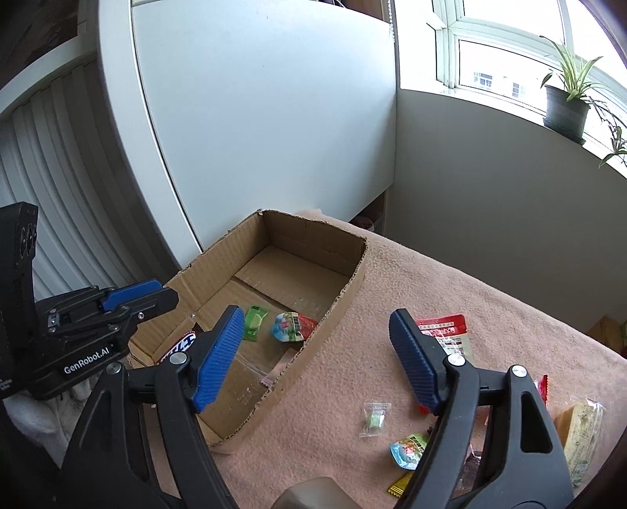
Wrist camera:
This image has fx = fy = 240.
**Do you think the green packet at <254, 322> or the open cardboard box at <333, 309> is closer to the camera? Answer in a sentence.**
Out of the green packet at <254, 322> and the open cardboard box at <333, 309>, closest to the camera is the open cardboard box.

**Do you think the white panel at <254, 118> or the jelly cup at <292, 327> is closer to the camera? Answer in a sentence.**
Out of the white panel at <254, 118> and the jelly cup at <292, 327>, closest to the camera is the jelly cup.

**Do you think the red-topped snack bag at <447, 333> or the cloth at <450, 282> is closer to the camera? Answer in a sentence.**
Out of the red-topped snack bag at <447, 333> and the cloth at <450, 282>, closest to the camera is the red-topped snack bag.

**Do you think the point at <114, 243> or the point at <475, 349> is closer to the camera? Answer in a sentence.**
Out of the point at <114, 243> and the point at <475, 349>, closest to the camera is the point at <475, 349>.

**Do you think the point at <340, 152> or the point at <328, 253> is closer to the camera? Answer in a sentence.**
Out of the point at <340, 152> and the point at <328, 253>, closest to the camera is the point at <328, 253>.

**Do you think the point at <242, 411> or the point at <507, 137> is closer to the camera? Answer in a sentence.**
Out of the point at <242, 411> and the point at <507, 137>, closest to the camera is the point at <242, 411>.

